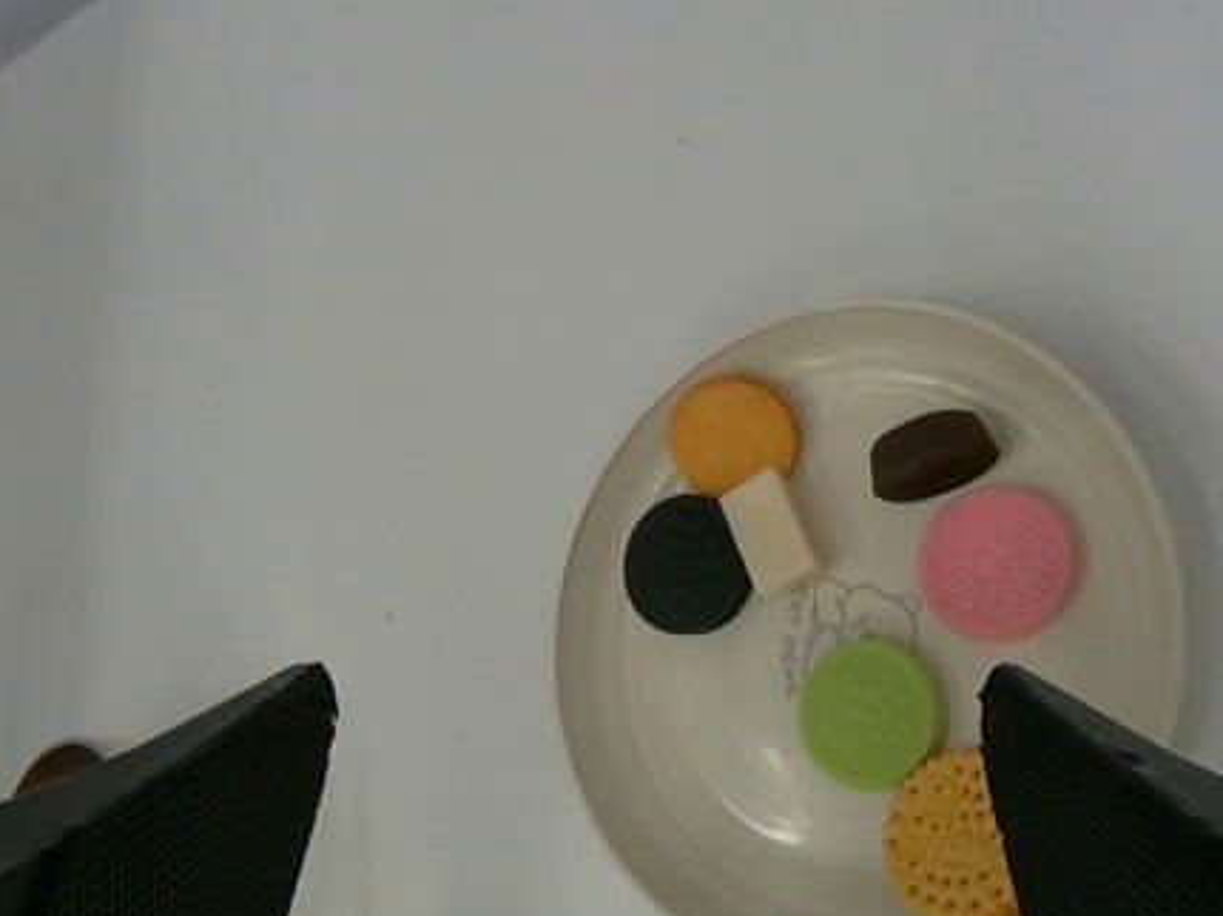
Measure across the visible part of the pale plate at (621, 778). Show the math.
Physical size ~ 19.8 cm
Edges: (639, 886), (1075, 379)
Size in pixels = sqrt((1075 - 639)**2 + (886 - 379)**2) = 669 px
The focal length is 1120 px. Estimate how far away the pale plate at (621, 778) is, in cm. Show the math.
Distance = focal length * physical size / size in pixels = 1120 * 19.8 / 669 = 33.1 cm
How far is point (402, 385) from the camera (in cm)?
48.2
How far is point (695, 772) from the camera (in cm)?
36.3
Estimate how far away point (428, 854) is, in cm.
42.5
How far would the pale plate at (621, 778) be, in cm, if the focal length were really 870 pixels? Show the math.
Distance = focal length * physical size / size in pixels = 870 * 19.8 / 669 = 25.7 cm
